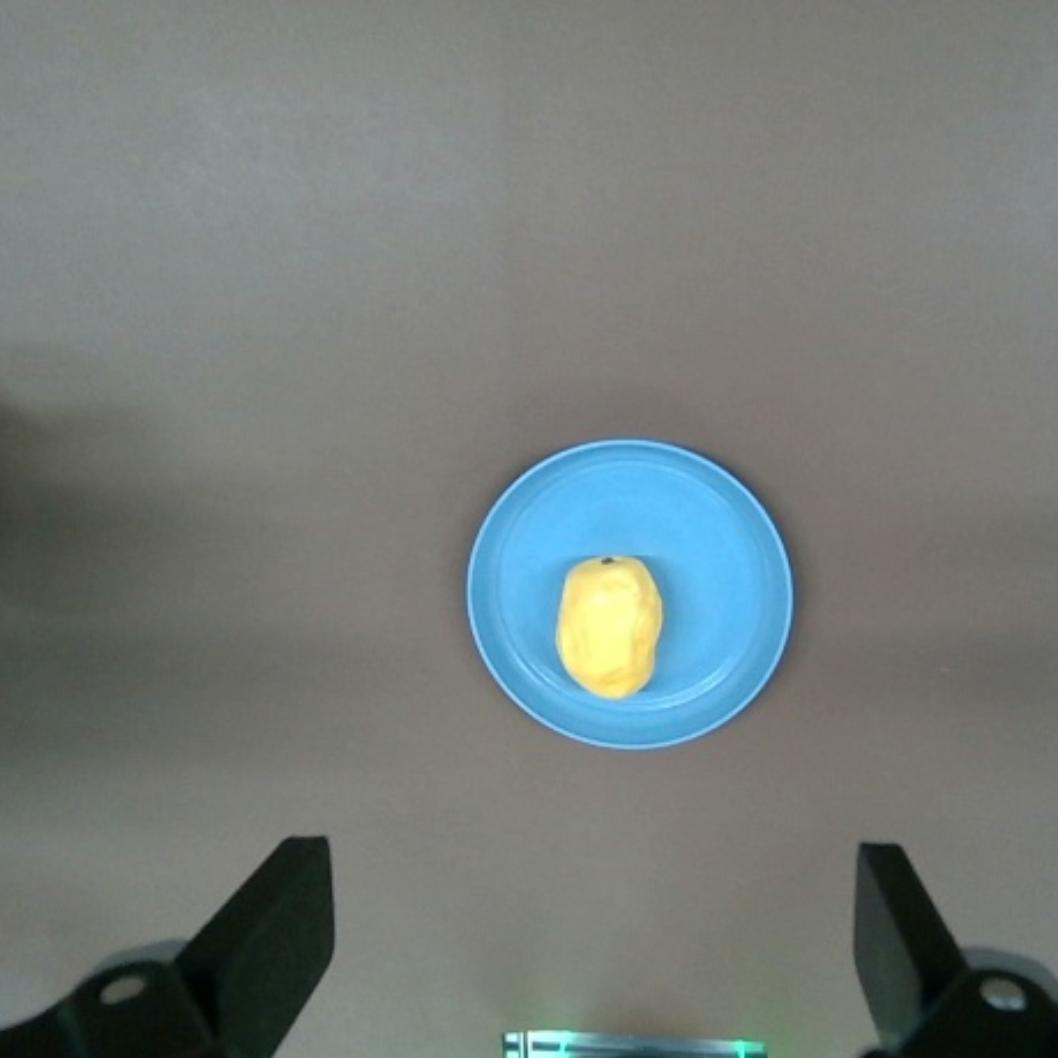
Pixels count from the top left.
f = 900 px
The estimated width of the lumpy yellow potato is 0.059 meters.
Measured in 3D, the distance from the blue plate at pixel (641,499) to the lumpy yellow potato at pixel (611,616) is 0.077 meters.
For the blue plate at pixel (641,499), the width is 0.199 meters.
